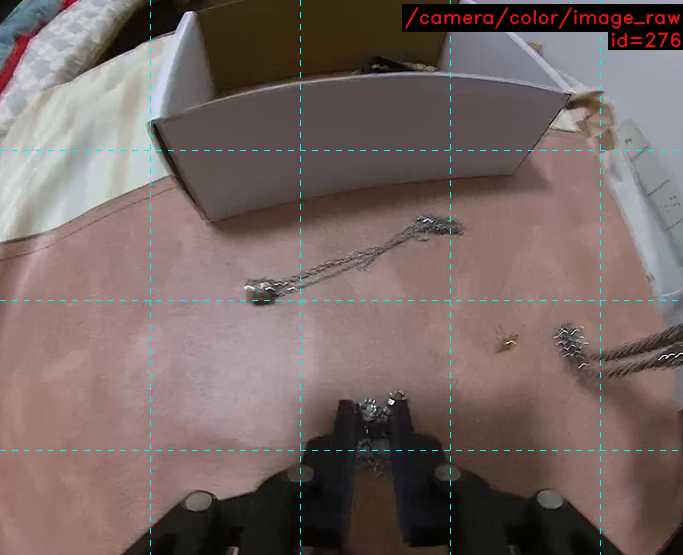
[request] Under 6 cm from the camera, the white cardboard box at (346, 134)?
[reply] no
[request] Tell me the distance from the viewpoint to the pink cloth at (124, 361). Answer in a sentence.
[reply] I'd estimate 13.0 cm.
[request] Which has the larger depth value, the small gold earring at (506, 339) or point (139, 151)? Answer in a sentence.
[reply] Point (139, 151) is the farther one.
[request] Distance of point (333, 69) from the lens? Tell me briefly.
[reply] Roughly 20.8 cm.
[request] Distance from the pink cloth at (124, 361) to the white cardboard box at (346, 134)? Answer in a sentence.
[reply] It comes to 14.2 cm.
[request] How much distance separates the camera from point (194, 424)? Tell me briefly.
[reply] Close to 12.1 cm.
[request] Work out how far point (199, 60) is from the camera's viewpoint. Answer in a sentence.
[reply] It's 15.7 cm away.
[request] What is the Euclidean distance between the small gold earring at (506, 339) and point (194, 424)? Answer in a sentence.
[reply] That's roughly 14.6 cm.
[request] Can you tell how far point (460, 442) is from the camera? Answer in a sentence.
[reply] It's about 12.1 cm away.
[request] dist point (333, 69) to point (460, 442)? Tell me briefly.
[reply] ~24.4 cm
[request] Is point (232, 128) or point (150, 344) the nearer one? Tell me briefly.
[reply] Point (232, 128).
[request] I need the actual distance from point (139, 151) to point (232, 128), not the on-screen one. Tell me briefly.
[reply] About 12.1 cm apart.
